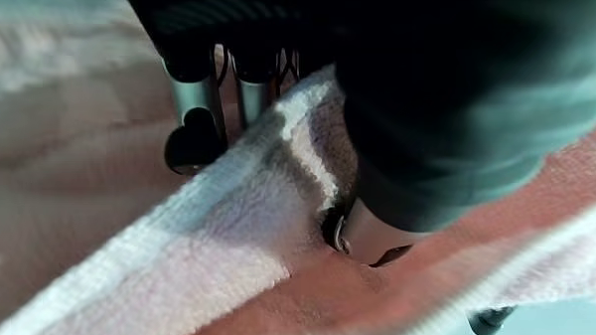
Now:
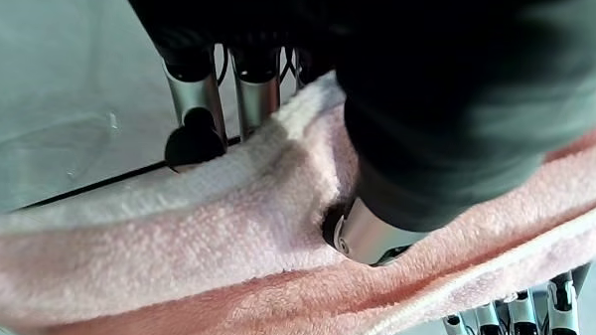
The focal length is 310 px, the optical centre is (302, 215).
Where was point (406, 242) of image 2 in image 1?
on the gripper
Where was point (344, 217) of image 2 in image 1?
on the gripper
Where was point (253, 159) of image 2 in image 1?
moved
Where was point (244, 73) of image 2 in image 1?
on the gripper
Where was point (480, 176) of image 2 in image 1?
on the gripper
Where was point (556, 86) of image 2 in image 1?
on the gripper
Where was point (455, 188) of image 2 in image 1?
on the gripper
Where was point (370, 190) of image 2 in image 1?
on the gripper
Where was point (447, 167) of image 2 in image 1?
on the gripper
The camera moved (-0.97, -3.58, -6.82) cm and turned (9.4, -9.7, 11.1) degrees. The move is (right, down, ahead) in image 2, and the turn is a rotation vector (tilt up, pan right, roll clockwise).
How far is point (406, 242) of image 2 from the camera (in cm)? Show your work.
Match in image 1: it moves with the camera, so can't triangulate
Depth ≈ 9.4 cm
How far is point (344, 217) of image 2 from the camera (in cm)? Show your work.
Match in image 1: it moves with the camera, so can't triangulate
Depth ≈ 11.0 cm
